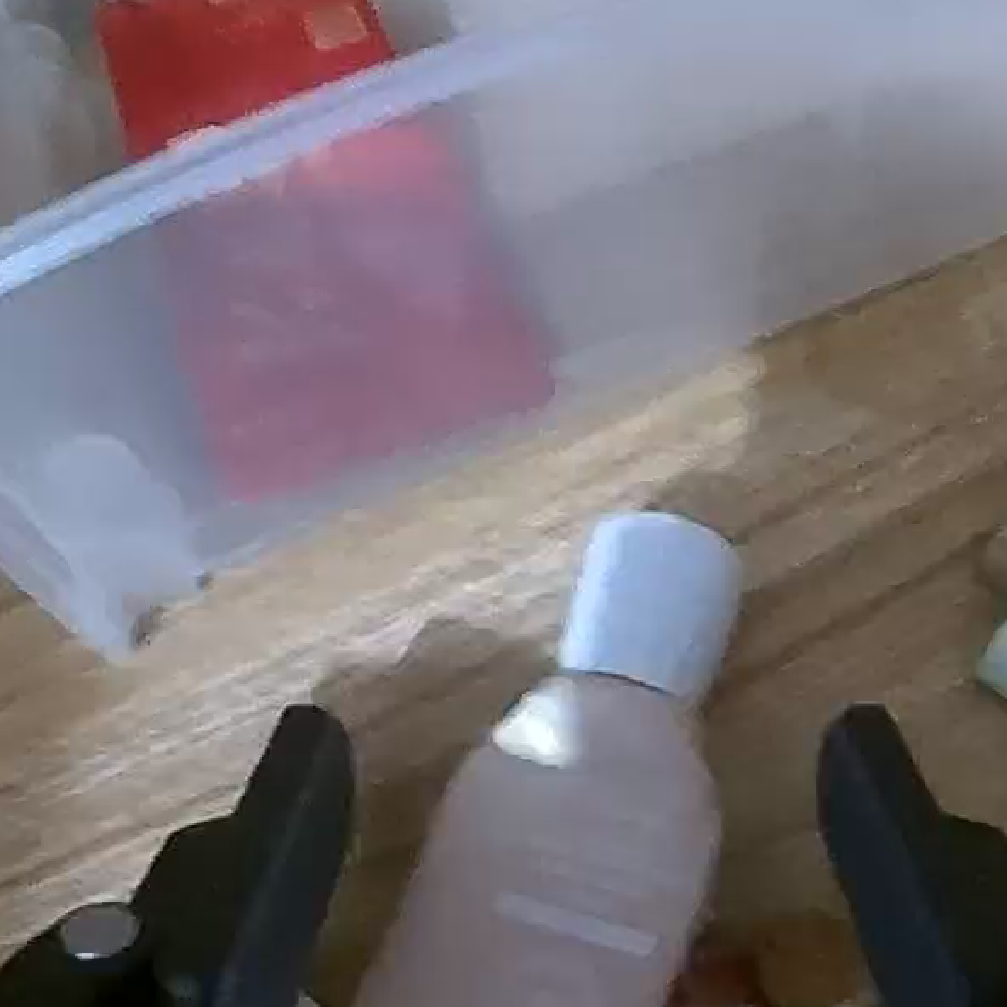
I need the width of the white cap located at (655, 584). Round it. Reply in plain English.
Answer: The white cap located at (655, 584) is approximately 2 centimeters in width.
